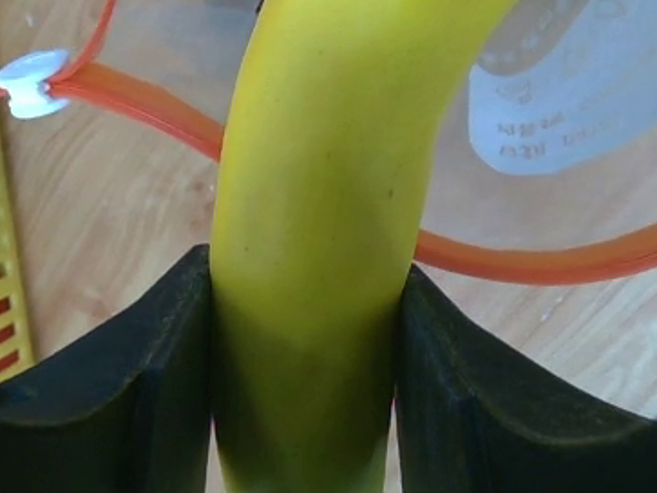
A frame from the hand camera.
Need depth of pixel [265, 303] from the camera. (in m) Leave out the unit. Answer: 0.113
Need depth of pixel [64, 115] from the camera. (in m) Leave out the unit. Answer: 0.362
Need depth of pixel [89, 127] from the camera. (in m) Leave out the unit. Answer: 0.359
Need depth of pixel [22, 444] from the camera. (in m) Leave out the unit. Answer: 0.048
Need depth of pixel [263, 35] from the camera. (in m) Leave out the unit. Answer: 0.104
